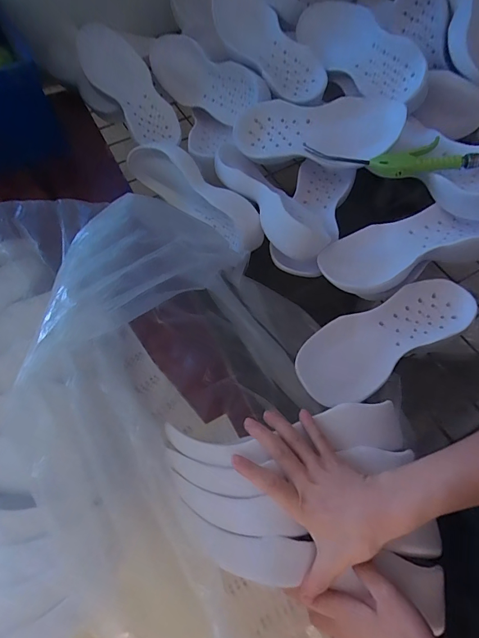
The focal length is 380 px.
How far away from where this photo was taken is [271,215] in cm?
58.5

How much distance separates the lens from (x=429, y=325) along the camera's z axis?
580 millimetres

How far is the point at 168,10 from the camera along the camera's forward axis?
2.998 ft

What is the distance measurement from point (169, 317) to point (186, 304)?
0.124ft

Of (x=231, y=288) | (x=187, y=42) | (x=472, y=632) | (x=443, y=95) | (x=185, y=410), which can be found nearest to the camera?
(x=472, y=632)

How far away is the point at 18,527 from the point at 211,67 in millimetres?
835

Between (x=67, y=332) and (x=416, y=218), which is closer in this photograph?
(x=67, y=332)

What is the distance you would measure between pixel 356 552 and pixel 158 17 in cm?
116.9

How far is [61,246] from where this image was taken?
0.530m

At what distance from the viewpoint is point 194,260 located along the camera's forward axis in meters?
0.499

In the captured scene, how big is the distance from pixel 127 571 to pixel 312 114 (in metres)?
0.710

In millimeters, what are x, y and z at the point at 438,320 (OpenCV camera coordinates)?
(305, 3, 583)

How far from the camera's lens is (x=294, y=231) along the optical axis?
1.858 feet

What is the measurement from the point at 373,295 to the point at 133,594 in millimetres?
495

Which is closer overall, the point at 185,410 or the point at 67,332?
the point at 67,332

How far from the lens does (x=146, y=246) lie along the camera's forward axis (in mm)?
461

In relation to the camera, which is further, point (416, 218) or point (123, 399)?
point (416, 218)

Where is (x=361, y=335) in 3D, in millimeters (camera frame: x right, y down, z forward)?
(184, 24, 572)

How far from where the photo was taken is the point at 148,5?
0.935 meters

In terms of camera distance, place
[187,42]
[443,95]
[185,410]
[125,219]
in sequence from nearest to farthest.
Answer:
[125,219] → [185,410] → [443,95] → [187,42]

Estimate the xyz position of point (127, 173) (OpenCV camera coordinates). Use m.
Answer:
(-0.223, -0.290, 0.759)

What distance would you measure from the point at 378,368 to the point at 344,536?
263 mm

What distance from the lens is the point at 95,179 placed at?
2.601 feet
